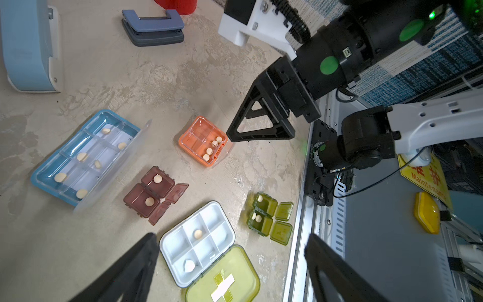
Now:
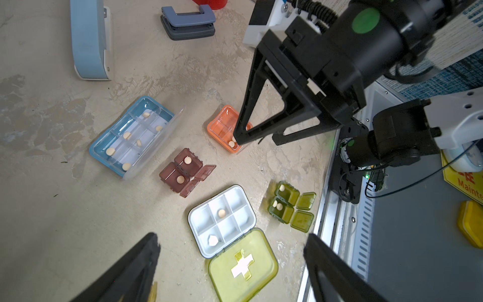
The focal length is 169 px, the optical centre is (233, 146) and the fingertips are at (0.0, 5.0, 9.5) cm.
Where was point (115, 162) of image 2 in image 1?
[68, 189]
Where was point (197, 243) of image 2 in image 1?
[171, 272]
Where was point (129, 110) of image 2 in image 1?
[85, 126]
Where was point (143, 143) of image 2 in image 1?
[103, 164]
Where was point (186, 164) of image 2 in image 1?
[155, 183]
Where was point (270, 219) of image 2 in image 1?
[250, 232]
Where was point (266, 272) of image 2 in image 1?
[248, 290]
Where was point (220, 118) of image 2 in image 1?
[192, 130]
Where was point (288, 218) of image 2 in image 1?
[267, 230]
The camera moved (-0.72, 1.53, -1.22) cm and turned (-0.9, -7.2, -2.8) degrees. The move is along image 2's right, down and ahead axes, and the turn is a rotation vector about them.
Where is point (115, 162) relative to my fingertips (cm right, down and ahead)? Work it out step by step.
Same point in image 1: (68, 189)
Lens distortion: small
Without the rotation = (68, 189) rotated by (0.9, 7.2, 2.8) degrees = (104, 175)
Disparity in y = 175 - 162 = 13 px
Pixels from centre = 175 - 146 = 29 px
Depth = (focal length * move down - pixels from centre * move ahead) / disparity = (169 * 1.53 - 29 * (-1.22)) / 13 = (258.57 - (-35.38)) / 13 = 293.95 / 13 = 22.6 cm
Right of the camera ~ -15.7 cm
Down from the camera ~ 2.0 cm
From the fingertips = (right, down, depth) - fingertips = (-15.7, 2.0, 22.6) - (0.0, 5.0, 9.5) = (-15.7, -3.0, 13.1) cm
Would the fingertips close on that exact spot? no
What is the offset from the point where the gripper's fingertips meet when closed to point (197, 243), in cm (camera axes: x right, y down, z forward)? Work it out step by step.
Same point in image 1: (171, 272)
Lens distortion: small
Without the rotation = (171, 272) rotated by (0.9, 7.2, 2.8) degrees = (189, 261)
Disparity in y = 261 - 243 = 18 px
Pixels from centre = 261 - 146 = 115 px
Depth = (focal length * move down - pixels from centre * move ahead) / disparity = (169 * 1.53 - 115 * (-1.22)) / 18 = (258.57 - (-140.3)) / 18 = 398.87 / 18 = 22.2 cm
Right of the camera ~ -4.7 cm
Down from the camera ~ 11.9 cm
From the fingertips = (right, down, depth) - fingertips = (-4.7, 11.9, 22.2) - (0.0, 5.0, 9.5) = (-4.7, 6.9, 12.7) cm
Would the fingertips close on that exact spot? no
